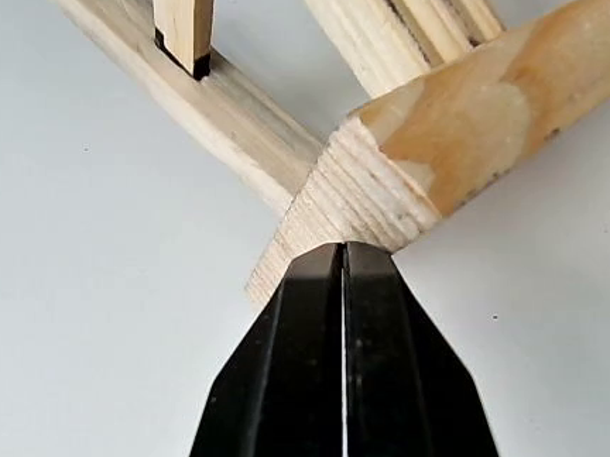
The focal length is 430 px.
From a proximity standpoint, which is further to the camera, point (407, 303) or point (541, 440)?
point (541, 440)

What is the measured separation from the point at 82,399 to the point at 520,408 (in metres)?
0.17

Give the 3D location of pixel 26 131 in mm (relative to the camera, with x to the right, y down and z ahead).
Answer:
(-149, -52, 242)

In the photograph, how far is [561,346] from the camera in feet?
0.61

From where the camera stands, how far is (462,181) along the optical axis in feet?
0.28

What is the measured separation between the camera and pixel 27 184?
0.22 meters

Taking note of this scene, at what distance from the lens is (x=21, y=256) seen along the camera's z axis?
7.68 inches

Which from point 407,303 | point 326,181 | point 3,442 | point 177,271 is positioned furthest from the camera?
point 177,271

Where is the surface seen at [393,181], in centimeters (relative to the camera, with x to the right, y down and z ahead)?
(1.8, -0.9, 8.4)

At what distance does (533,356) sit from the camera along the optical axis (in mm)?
183

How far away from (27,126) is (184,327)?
154 mm

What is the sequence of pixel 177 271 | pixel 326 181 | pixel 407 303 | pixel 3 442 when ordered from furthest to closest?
pixel 177 271 > pixel 3 442 > pixel 326 181 > pixel 407 303

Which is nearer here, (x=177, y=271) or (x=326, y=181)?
(x=326, y=181)

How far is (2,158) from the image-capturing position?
0.23 metres

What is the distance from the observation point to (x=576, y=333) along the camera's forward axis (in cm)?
19.1

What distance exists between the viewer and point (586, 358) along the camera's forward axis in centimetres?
18.4

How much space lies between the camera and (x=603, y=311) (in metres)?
0.20

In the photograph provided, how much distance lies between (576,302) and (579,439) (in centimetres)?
6.4

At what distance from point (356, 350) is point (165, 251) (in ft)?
0.50

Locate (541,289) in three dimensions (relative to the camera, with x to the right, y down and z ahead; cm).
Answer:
(11.6, 3.0, 20.3)

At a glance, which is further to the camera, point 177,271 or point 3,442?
point 177,271

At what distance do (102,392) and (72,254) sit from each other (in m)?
0.07
